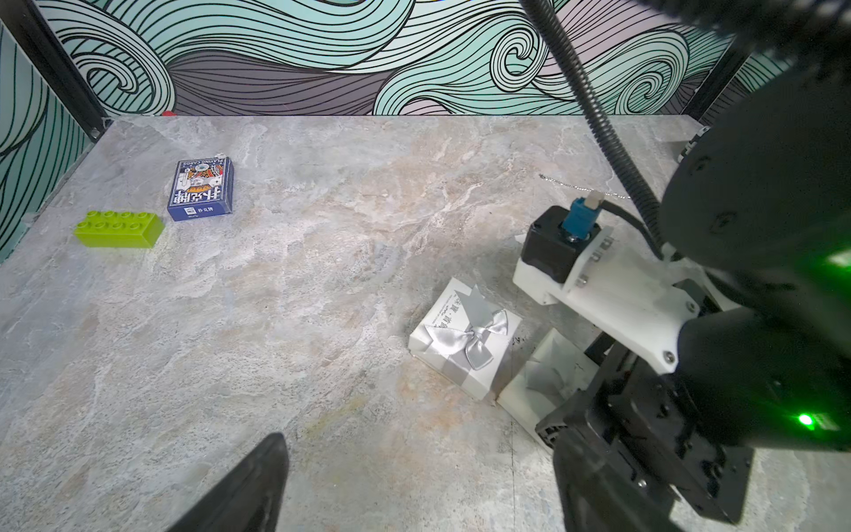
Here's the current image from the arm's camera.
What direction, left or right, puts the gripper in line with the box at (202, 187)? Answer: Left
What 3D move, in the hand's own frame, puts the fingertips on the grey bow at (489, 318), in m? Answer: Right 0.059 m, then down 0.060 m, then forward 0.148 m
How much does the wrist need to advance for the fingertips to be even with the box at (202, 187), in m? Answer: 0.296 m
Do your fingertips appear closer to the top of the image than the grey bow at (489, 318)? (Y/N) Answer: N
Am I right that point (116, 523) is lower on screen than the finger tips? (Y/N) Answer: Y
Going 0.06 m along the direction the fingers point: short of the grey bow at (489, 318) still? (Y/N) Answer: Y
